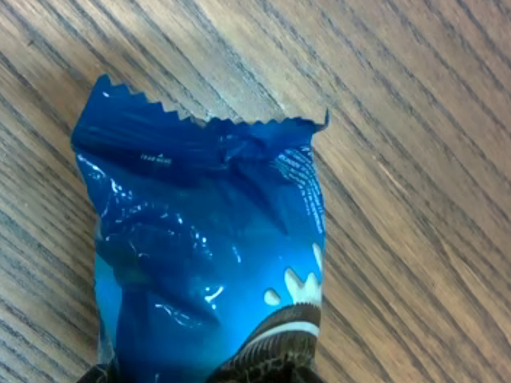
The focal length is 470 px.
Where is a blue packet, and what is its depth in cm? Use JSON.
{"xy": [205, 193], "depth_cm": 9.0}
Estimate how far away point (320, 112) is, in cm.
12.0
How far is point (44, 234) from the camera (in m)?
0.11
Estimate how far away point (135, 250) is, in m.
0.09
